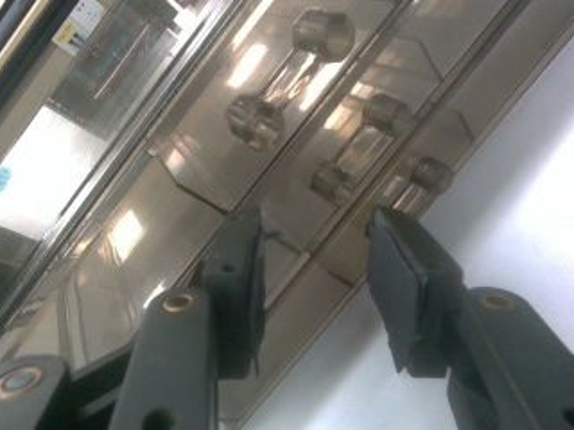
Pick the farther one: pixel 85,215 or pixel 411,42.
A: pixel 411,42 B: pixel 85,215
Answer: A
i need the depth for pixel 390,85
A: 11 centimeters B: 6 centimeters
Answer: A
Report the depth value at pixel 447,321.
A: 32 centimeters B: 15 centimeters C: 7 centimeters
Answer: C
